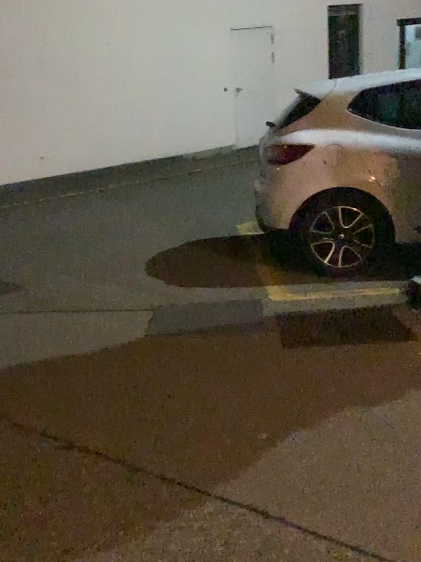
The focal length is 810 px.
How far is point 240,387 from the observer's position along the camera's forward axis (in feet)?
12.5

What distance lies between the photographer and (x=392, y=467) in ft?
9.79

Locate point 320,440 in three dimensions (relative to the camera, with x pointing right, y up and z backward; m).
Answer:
(0.43, -0.62, -3.23)

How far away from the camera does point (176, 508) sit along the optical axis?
2.81 meters

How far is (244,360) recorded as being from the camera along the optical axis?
4.12 m

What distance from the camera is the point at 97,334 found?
462 centimetres

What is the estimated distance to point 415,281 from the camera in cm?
484

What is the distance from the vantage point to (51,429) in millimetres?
3494

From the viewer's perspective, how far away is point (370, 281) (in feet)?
16.4

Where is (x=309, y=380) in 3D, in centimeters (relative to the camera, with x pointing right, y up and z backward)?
(46, -46, -383)

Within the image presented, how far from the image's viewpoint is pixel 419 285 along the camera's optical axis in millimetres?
4774
